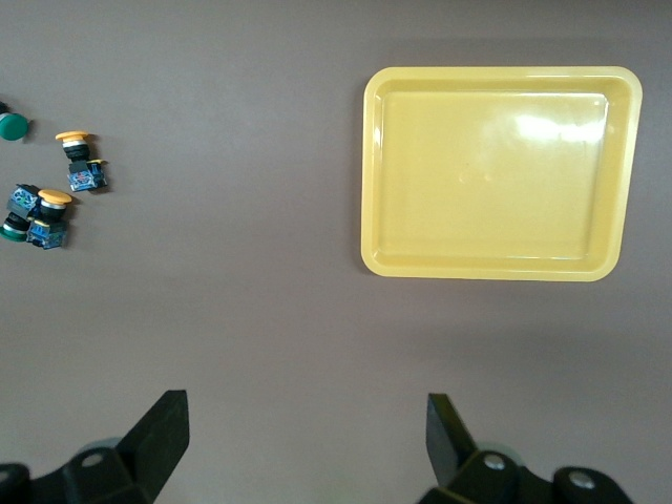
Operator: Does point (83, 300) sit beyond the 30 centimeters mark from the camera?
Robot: yep
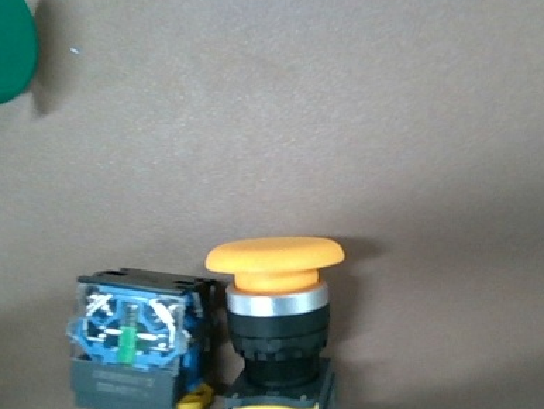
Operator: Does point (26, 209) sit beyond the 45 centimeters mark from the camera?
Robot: nope
